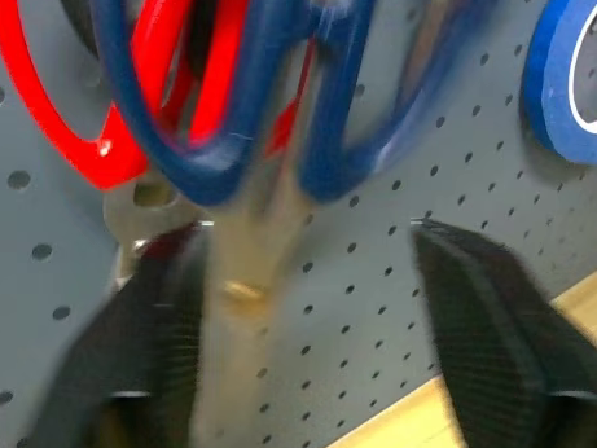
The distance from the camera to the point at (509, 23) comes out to 9 in.
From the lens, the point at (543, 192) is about 12 in away.
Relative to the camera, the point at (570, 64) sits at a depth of 10 in.
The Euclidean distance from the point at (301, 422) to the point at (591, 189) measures 9 in.
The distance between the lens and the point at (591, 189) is 13 in.
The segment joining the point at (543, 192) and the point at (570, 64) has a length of 3 in.
